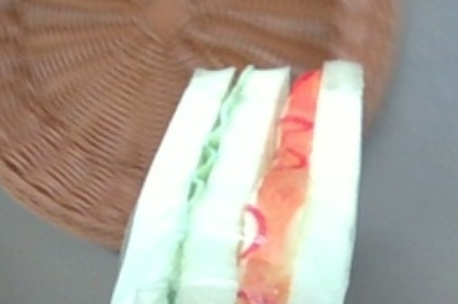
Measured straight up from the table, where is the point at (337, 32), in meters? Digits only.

0.019

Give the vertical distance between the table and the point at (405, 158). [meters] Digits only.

0.000

